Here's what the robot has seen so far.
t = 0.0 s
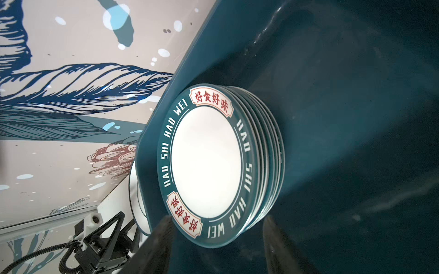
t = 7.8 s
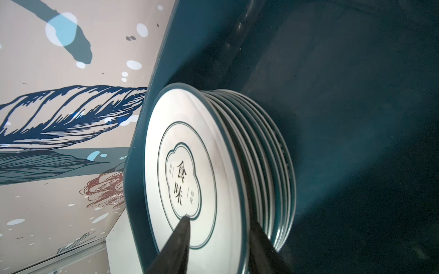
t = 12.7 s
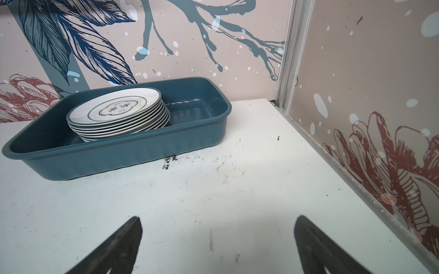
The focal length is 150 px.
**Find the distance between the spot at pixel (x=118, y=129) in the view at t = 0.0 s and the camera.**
Estimated at 30.9 centimeters.

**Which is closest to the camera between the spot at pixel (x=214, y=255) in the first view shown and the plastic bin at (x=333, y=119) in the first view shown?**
the plastic bin at (x=333, y=119) in the first view shown

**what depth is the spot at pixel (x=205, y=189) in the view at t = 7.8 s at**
I'd say 13.0 centimeters.

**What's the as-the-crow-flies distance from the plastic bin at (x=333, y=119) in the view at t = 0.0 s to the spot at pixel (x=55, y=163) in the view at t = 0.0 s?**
About 49.9 centimeters, straight-line.

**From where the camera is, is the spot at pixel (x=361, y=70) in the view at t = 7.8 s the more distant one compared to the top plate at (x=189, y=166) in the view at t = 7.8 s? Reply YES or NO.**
NO

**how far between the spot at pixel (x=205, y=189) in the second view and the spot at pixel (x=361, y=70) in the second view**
My estimate is 14.1 centimeters.

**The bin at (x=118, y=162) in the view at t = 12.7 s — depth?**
26.0 centimeters from the camera.

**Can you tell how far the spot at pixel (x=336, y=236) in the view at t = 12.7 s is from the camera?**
Somewhere near 18.9 centimeters.

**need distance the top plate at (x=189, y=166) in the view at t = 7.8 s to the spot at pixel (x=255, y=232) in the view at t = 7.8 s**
roughly 8.6 centimeters

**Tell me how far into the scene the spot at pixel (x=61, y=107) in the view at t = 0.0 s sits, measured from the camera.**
That's 22.1 centimeters.

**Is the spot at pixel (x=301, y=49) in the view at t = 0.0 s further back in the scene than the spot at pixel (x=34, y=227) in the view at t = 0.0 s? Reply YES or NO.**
NO

